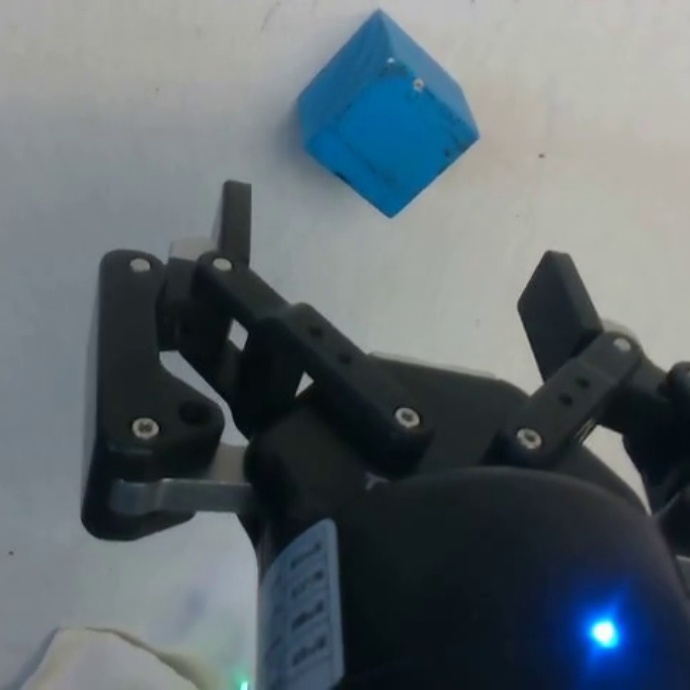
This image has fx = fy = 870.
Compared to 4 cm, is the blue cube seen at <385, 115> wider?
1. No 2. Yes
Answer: 2
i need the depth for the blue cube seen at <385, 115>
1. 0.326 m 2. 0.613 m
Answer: 1
